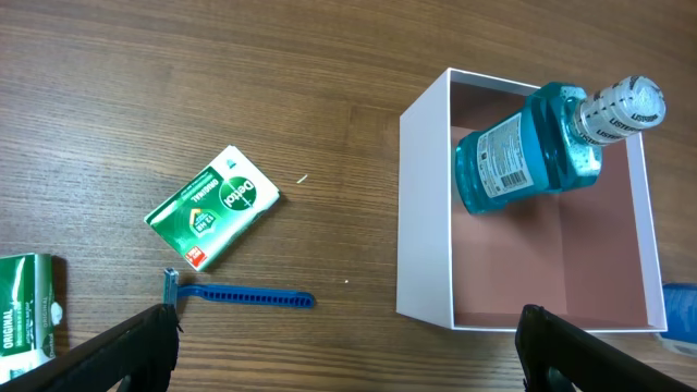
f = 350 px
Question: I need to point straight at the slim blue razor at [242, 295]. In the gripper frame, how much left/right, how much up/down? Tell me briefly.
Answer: It's 8 centimeters to the left and 12 centimeters down.

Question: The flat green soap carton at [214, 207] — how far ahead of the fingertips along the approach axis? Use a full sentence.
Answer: Counting only the direction the gripper points, the flat green soap carton at [214, 207] is ahead of the jaw tips by 17 centimeters.

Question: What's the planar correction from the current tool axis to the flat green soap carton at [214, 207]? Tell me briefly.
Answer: Go 10 centimeters to the left and 5 centimeters down.

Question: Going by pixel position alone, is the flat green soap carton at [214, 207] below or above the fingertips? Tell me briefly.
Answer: The flat green soap carton at [214, 207] appears above the fingertips in the picture.

